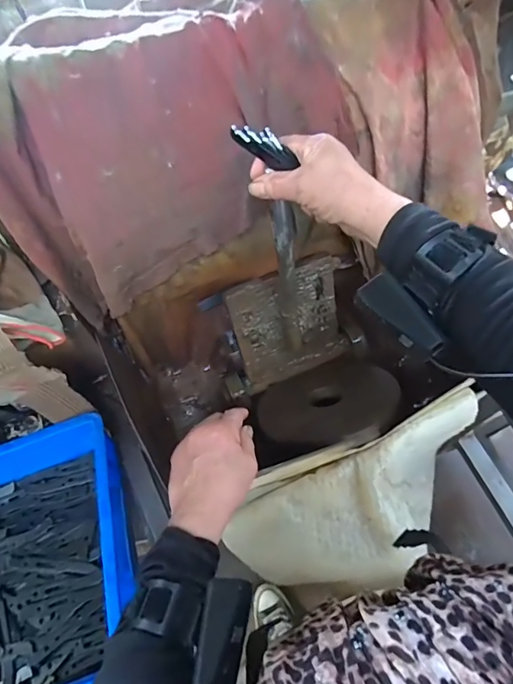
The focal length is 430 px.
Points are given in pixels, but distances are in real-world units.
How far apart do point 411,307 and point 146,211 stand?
26.9cm

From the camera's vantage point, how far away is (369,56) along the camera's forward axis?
1.497 ft

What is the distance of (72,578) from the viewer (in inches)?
22.60

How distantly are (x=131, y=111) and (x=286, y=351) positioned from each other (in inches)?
13.87

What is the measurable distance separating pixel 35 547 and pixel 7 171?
481mm

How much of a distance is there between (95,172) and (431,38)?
380 millimetres

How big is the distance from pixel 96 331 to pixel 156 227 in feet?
0.618

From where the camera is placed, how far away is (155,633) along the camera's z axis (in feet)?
1.028

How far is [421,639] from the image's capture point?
8.68 inches

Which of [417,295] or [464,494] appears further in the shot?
[464,494]

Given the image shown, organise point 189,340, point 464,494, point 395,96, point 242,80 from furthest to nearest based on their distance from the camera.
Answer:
1. point 464,494
2. point 189,340
3. point 395,96
4. point 242,80

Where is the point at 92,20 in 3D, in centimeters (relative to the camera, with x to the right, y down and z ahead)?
(-17.8, -35.0, 47.3)

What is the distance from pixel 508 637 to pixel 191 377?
550 mm

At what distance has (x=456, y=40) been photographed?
460 mm

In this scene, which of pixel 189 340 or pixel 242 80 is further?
pixel 189 340

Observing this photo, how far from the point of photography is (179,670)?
0.307m

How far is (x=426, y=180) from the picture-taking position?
0.533 metres

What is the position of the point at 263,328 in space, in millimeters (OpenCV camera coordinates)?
(10, -18, 590)

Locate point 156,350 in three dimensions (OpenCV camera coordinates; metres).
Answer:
(-0.140, 0.012, 0.608)

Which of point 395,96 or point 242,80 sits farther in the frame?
point 395,96

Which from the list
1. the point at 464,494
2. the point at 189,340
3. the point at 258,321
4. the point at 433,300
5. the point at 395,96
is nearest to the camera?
the point at 433,300

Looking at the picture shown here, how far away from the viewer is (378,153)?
49.4 centimetres

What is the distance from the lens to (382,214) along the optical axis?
1.098ft
